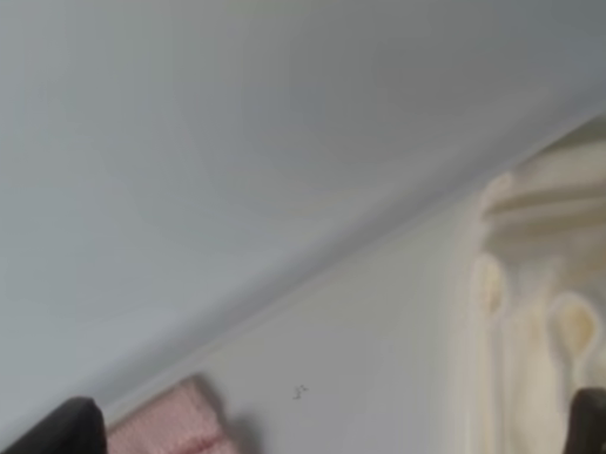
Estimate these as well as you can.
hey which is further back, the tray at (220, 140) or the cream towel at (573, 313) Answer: cream towel
